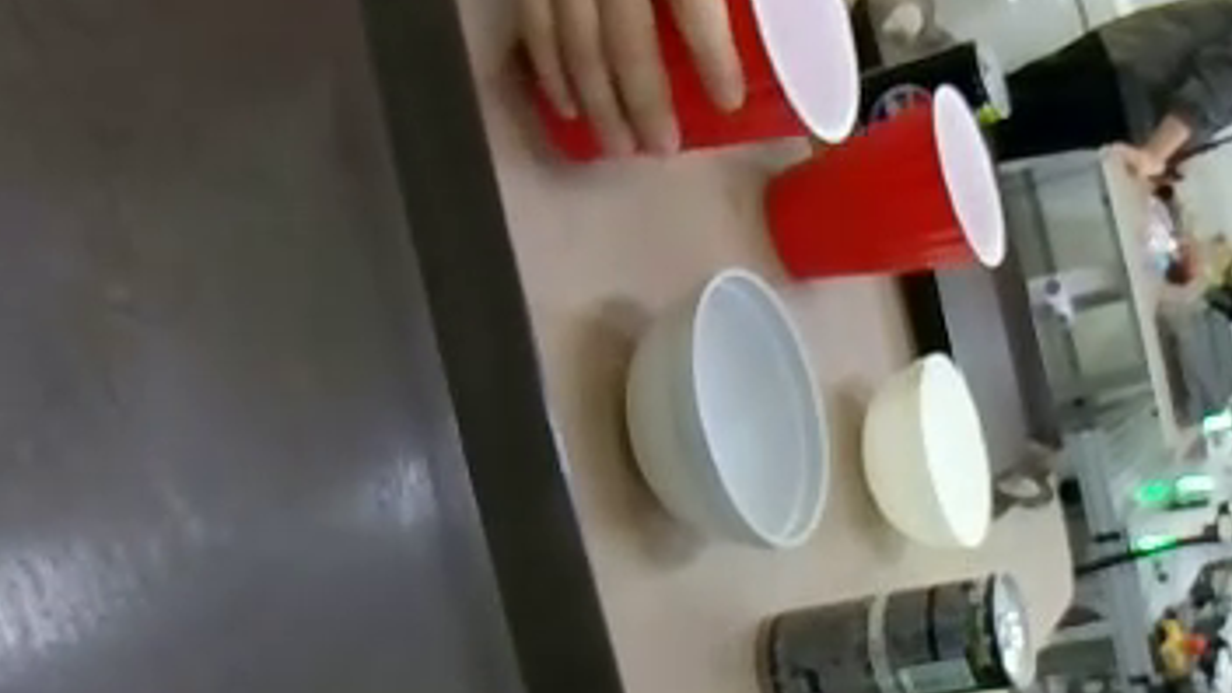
Q: Is the red cup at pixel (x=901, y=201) narrow enough for a 0.035 metres grip?
A. No
B. Yes
A: A
Q: Choose down or up: on screen, which way is the red cup from the bowl at pixel (x=691, y=439)?
A. down
B. up
A: B
Q: Moving the bowl at pixel (x=691, y=439) toward the tray at pixel (x=120, y=603): is that a move to the left or to the right in this view?
A. right
B. left
A: B
